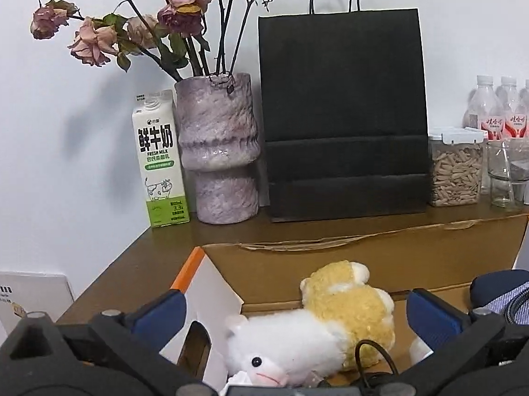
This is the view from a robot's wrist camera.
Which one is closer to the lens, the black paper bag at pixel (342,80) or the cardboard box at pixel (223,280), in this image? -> the cardboard box
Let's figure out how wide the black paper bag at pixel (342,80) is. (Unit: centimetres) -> 25.0 centimetres
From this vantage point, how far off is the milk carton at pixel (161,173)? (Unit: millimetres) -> 556 millimetres
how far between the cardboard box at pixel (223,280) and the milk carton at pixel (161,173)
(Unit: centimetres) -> 32.6 centimetres
